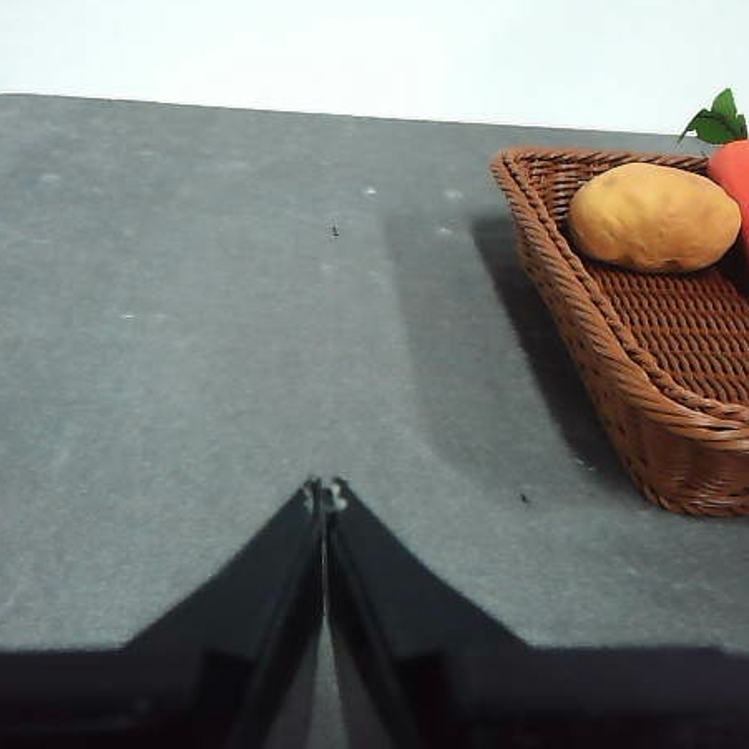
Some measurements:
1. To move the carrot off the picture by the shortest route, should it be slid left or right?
Right
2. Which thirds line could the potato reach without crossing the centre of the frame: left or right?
Right
